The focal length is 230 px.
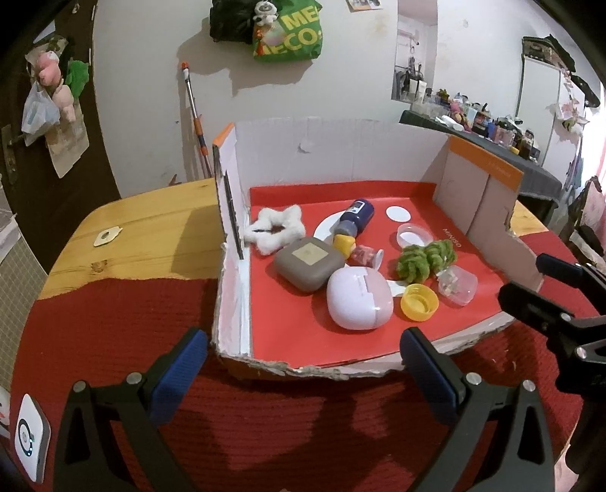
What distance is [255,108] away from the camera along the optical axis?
1005 millimetres

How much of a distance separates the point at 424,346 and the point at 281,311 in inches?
4.23

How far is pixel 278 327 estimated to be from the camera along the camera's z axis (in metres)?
0.156

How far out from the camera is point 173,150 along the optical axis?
1059 mm

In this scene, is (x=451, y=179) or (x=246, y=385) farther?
(x=451, y=179)

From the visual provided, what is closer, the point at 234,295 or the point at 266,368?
the point at 266,368

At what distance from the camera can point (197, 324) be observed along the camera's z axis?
161 millimetres

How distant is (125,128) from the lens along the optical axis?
0.870m

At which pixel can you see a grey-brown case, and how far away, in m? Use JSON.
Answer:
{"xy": [308, 263], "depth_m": 0.178}

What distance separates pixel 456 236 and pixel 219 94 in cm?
123.5

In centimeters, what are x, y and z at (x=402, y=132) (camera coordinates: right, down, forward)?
(12.1, -15.9, 23.3)

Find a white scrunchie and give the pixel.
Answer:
[274,229]

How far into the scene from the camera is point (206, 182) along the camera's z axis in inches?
13.80

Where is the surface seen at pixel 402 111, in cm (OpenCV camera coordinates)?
(60.5, -92.1, 110.6)

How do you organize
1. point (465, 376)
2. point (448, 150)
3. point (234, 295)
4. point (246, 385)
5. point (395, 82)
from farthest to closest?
point (395, 82)
point (448, 150)
point (234, 295)
point (246, 385)
point (465, 376)

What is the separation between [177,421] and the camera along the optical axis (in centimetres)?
10.7

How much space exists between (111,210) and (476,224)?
56.3 centimetres

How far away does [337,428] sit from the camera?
11.2 centimetres

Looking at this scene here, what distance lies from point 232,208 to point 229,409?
14.7 centimetres
